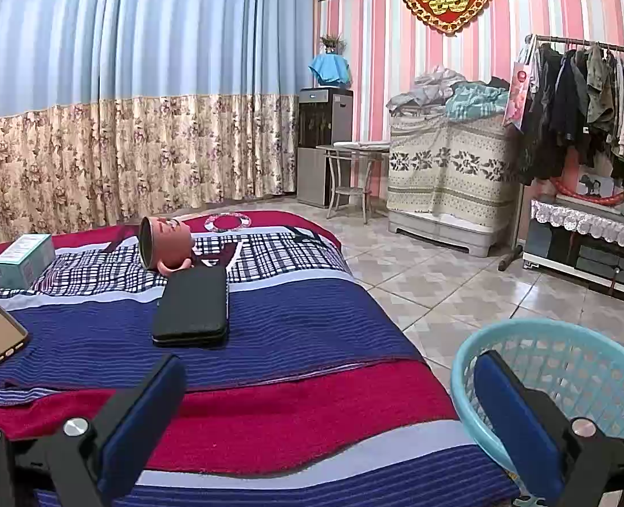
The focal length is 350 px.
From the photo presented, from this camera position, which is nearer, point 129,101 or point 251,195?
point 129,101

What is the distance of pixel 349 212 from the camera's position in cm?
281.6

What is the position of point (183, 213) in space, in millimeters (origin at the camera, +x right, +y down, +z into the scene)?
(-1045, -317, 2720)

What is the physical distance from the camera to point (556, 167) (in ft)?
5.316

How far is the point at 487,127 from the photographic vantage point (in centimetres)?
167.5

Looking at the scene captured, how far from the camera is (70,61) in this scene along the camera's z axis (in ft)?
5.610

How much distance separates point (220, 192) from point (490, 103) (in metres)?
2.168

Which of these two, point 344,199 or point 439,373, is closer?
point 439,373

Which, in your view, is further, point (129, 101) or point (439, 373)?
point (129, 101)

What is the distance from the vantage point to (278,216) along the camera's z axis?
67.8cm

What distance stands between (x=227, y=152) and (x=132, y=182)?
2.757 feet

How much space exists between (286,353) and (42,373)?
0.817ft

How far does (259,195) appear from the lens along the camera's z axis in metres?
3.108

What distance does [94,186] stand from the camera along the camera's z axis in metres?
2.141

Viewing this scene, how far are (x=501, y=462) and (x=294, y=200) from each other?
3.059m

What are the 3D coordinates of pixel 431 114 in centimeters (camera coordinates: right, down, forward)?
(69.7, -82.3, 188.7)

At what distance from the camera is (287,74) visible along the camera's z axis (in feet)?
9.485

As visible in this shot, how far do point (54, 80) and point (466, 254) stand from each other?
9.573 feet

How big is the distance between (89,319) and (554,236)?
2045mm

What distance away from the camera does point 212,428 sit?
23.1cm

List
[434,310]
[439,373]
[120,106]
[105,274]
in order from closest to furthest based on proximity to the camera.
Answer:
[105,274] < [439,373] < [434,310] < [120,106]

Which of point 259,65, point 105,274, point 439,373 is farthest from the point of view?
point 259,65

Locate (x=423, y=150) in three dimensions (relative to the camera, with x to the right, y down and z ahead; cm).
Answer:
(66.9, -62.2, 200.4)
